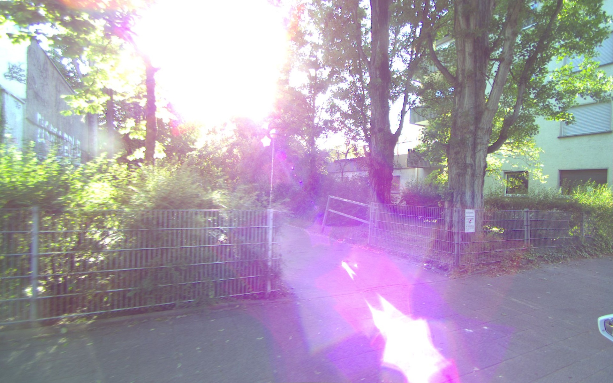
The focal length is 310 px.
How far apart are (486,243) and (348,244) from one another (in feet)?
10.0

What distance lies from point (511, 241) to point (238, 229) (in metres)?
7.62

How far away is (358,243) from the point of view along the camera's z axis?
26.6ft

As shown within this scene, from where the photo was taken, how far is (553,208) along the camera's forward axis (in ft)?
25.5

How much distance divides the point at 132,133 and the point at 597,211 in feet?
41.6

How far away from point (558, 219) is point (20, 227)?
1046cm

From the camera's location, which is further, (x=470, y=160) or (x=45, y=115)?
(x=45, y=115)

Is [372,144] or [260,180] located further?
[260,180]

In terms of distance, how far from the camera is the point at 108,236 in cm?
369

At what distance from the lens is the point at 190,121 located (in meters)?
46.1

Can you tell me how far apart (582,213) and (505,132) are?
129 inches

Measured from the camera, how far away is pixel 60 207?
302cm

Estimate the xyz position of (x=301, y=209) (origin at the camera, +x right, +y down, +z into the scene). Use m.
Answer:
(-0.34, 0.73, 15.10)

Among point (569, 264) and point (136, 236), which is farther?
point (569, 264)

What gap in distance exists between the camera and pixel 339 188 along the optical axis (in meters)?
13.6

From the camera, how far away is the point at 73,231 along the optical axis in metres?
3.57

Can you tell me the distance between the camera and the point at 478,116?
7298 mm

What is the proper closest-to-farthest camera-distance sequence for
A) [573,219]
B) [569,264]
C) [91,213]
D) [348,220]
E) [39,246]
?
[91,213] < [39,246] < [569,264] < [573,219] < [348,220]

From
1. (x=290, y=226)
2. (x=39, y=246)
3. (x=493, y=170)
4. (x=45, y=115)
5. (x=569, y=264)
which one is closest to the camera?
(x=39, y=246)

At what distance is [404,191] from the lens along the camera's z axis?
41.8 ft

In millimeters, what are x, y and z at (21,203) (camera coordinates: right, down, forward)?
(-2671, 84, 2920)

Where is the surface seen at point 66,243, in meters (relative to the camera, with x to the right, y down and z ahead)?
(-2.80, 0.55, 3.63)

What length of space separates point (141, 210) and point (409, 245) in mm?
6205
